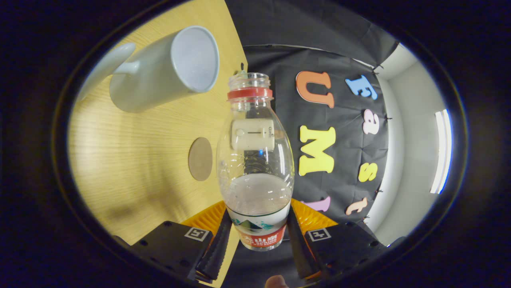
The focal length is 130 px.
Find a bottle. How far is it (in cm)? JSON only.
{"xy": [255, 160], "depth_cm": 8.6}
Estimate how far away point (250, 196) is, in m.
0.088
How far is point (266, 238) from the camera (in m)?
0.101
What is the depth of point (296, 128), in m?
0.788
